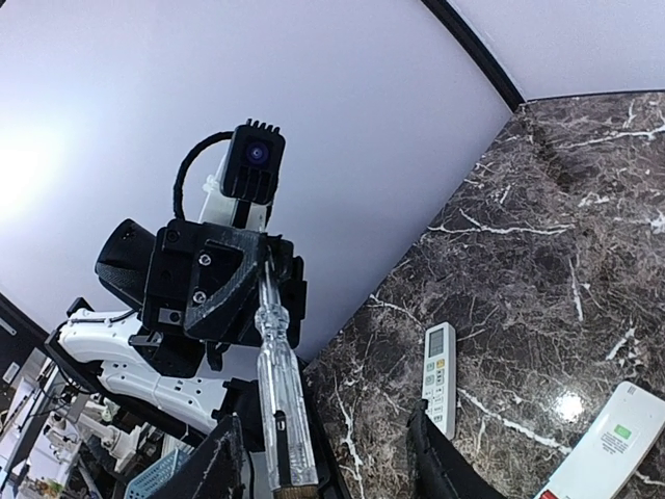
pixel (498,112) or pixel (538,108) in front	pixel (538,108)
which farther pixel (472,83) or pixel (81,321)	pixel (472,83)
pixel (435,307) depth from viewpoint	48.0 cm
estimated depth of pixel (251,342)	19.2 cm
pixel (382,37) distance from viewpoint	59.0 cm
